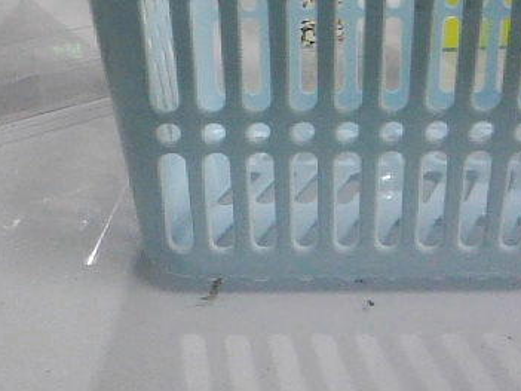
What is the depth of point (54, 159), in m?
0.472
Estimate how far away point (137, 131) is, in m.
0.314
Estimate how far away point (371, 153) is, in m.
0.315
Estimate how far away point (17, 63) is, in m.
0.627
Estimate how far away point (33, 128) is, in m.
0.514
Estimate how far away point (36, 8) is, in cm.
76.2
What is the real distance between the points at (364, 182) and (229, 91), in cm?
7.3
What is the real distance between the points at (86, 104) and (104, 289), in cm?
21.7
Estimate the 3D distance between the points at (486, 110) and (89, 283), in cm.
21.1
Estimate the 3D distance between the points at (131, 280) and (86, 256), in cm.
3.4
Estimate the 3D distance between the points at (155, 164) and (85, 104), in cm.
24.8
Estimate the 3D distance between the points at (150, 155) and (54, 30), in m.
0.436
